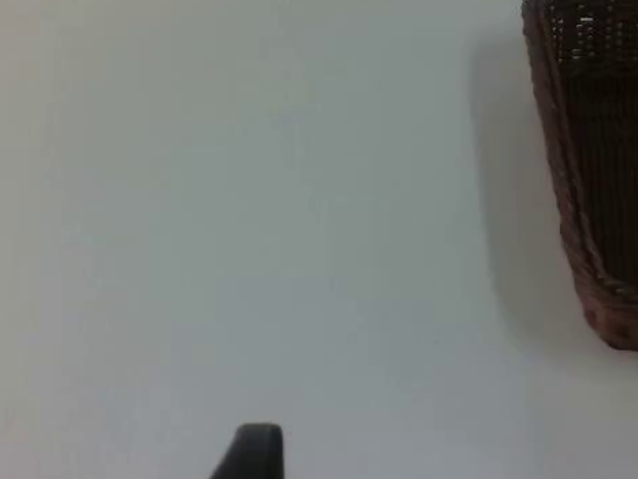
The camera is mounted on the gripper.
Which object, the surface at x=101, y=186 or the surface at x=451, y=381, has more distance to the camera?
A. the surface at x=101, y=186 B. the surface at x=451, y=381
A.

What depth would a depth sensor at the camera report for the surface at x=433, y=299?
A. 49.0 centimeters B. 78.2 centimeters C. 30.7 centimeters
A.

How distant is the surface at x=433, y=299 from the surface at x=263, y=88?
A. 39.9 centimeters B. 21.8 centimeters
B.

Which lies at the greater depth: the surface at x=423, y=28 or the surface at x=318, y=364?
A. the surface at x=318, y=364 B. the surface at x=423, y=28
B.

Quick check: how far is the surface at x=101, y=186 from the surface at x=318, y=364?
A. 19.3 centimeters B. 89.3 centimeters C. 41.5 centimeters
A.

Between the surface at x=614, y=325 and the surface at x=263, y=88, what's closest to the camera?
A. the surface at x=263, y=88 B. the surface at x=614, y=325
B.

Determine the distance from the surface at x=614, y=325 to the surface at x=451, y=381.
A. 8.9 centimeters B. 13.3 centimeters
A.

